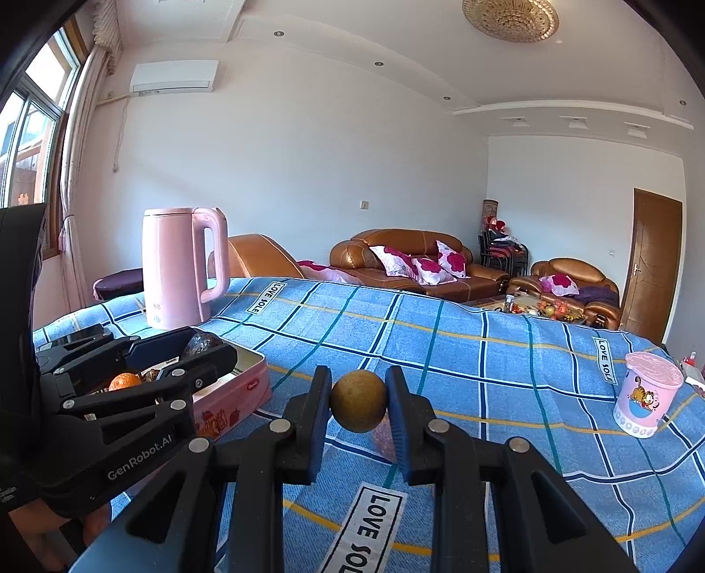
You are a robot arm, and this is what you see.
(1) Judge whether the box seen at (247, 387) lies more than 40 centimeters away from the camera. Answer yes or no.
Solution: No
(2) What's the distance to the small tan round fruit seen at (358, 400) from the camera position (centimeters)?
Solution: 10.4 centimeters from the camera.
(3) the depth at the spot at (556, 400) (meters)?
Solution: Roughly 0.255 meters from the viewpoint.
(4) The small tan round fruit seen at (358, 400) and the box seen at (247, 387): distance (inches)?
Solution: They're about 6.9 inches apart.
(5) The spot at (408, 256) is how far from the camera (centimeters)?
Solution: Maybe 256.5 centimeters.
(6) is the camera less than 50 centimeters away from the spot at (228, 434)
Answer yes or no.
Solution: Yes
